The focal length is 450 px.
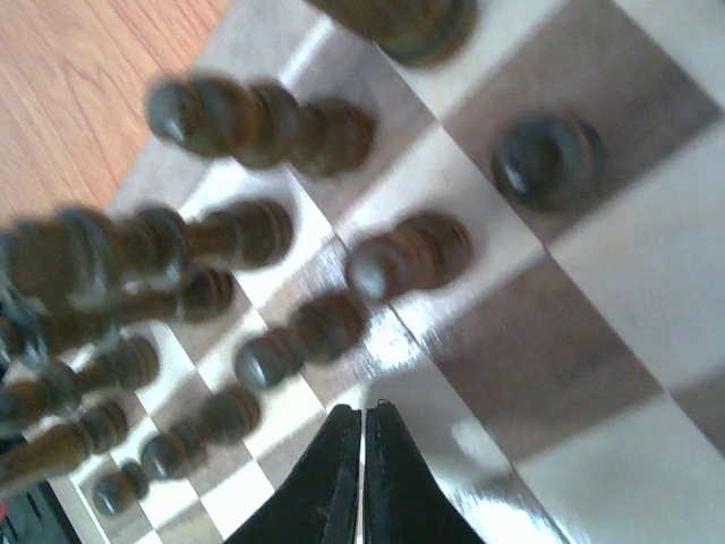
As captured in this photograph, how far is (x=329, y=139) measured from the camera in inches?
3.10

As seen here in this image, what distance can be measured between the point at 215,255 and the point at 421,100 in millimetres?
49

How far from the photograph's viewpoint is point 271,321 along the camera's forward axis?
10.7cm

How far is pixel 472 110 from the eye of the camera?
0.255 ft

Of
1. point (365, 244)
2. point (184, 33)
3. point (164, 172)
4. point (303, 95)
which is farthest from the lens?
point (184, 33)

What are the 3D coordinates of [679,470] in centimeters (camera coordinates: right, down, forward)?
(5.2, 3.3, 7.2)

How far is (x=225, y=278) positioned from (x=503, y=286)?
0.067m

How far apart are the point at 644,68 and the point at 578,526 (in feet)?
0.258

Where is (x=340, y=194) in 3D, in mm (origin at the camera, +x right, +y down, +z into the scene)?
(-5, -16, 93)

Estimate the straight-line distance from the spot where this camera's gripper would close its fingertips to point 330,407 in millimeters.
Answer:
12

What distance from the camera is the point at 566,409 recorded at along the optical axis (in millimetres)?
78

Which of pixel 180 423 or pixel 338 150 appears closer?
pixel 338 150

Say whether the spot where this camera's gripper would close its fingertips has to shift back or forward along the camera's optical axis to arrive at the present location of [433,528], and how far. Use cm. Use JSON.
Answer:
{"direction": "back", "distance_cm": 4.5}

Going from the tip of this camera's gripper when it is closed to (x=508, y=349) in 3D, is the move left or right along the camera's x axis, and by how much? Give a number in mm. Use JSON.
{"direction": "right", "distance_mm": 26}

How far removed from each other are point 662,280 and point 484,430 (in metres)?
0.042

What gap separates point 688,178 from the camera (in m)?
0.065

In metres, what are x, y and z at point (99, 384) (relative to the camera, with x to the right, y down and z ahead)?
(-0.070, 0.030, 0.116)

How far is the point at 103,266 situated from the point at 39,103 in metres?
0.164

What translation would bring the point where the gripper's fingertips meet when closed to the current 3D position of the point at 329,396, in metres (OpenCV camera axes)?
(-0.009, -0.005, 0.007)

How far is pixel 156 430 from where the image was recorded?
0.137 m

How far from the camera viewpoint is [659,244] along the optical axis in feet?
0.223

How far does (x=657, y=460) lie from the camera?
7.3 centimetres

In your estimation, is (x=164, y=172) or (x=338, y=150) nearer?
(x=338, y=150)

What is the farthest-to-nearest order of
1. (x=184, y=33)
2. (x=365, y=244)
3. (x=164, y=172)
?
(x=184, y=33) > (x=164, y=172) > (x=365, y=244)

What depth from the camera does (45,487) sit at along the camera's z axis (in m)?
0.226

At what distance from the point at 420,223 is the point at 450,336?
0.077 feet

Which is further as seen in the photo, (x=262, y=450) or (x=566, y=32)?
(x=262, y=450)
